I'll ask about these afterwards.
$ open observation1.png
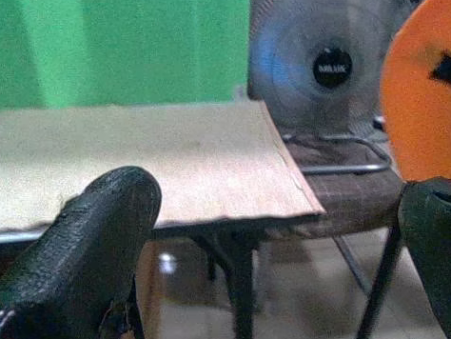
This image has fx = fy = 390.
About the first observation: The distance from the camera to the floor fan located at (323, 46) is 37.7 inches.
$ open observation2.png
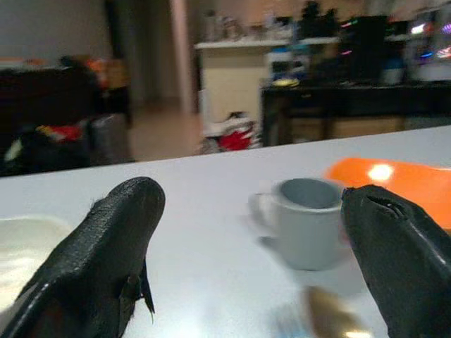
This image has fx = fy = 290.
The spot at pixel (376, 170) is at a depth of 17.8 inches.
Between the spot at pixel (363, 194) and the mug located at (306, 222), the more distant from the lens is the mug located at (306, 222).
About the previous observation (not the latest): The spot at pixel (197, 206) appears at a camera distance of 16.4 inches.
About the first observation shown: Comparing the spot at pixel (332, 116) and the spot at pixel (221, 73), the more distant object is the spot at pixel (332, 116).
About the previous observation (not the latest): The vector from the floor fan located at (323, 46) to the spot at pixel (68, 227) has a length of 38.6 inches.
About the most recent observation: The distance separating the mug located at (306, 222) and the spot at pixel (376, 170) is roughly 9.0 inches.
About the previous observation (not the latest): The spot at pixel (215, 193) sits 17.2 inches from the camera.
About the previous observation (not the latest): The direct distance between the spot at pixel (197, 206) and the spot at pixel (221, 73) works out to 14.3 inches.
